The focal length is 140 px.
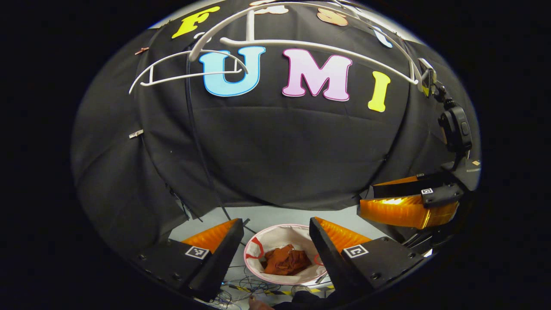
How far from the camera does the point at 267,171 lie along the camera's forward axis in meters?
0.80

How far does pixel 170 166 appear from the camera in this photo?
31.66 inches

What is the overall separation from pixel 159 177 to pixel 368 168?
1.47m

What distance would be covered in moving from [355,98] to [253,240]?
2.806 feet

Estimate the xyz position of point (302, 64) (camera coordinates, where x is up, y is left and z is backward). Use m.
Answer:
(0.476, -0.123, -0.482)

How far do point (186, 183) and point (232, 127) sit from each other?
668mm

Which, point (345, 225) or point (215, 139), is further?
point (345, 225)

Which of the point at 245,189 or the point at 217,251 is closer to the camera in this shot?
the point at 217,251

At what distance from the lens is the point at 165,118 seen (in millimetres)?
645

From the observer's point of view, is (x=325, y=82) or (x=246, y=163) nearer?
(x=325, y=82)

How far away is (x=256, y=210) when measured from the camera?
3.283 feet

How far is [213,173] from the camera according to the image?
851mm

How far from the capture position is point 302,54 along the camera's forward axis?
1.478ft

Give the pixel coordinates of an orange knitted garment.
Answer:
(286, 261)

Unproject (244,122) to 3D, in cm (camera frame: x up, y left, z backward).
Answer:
(19.1, 15.1, -64.1)

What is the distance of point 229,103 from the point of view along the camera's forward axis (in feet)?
1.94

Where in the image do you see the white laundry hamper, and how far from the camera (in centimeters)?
[262, 241], 49.8 centimeters

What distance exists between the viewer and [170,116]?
643mm

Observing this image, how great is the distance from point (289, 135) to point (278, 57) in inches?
17.40
